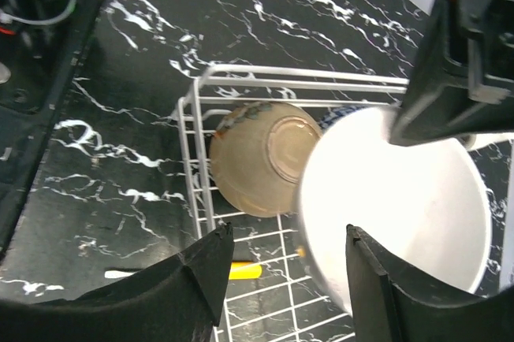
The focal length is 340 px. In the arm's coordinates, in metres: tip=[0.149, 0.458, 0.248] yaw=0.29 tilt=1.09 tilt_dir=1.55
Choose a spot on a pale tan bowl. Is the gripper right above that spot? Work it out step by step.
Pale tan bowl: pixel (268, 133)
Spot straight below the gripper: (178, 235)
Gap right in the picture ≈ 0.045 m
Gap up in the picture ≈ 0.082 m
Picture right, in the arm's axes = (cos(yaw), sin(yaw)) = (cos(0.29), sin(0.29)) = (0.958, 0.286)
Picture up, in the arm's axes = (-sin(yaw), cos(yaw)) = (-0.286, 0.958)
Move = gap right × picture right + gap up × picture up = 0.045 × (0.958, 0.286) + 0.082 × (-0.286, 0.958) = (0.020, 0.091) m
Goal = tip + move = (0.149, 0.458) + (0.020, 0.091) = (0.169, 0.549) m
Length of the move = √(0.020² + 0.091²) = 0.093 m
Lined up (within 0.02 m)? 0.093 ≥ 0.02, so no
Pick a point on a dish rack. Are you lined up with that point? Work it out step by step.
Dish rack: pixel (324, 86)
Spot straight below the gripper: (178, 235)
Gap right in the picture ≈ 0.106 m
Gap up in the picture ≈ 0.141 m
Picture right, in the arm's axes = (cos(yaw), sin(yaw)) = (cos(0.29), sin(0.29)) = (0.958, 0.286)
Picture up, in the arm's axes = (-sin(yaw), cos(yaw)) = (-0.286, 0.958)
Move = gap right × picture right + gap up × picture up = 0.106 × (0.958, 0.286) + 0.141 × (-0.286, 0.958) = (0.061, 0.165) m
Goal = tip + move = (0.149, 0.458) + (0.061, 0.165) = (0.210, 0.623) m
Length of the move = √(0.061² + 0.165²) = 0.176 m
Lined up (within 0.02 m)? 0.176 ≥ 0.02, so no
